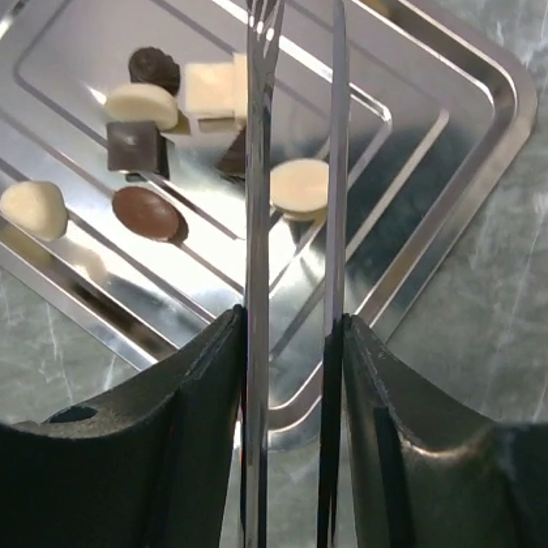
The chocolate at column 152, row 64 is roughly 3 centimeters across.
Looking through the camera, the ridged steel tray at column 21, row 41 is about 30 centimeters away.
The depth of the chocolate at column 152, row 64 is 28 centimeters.
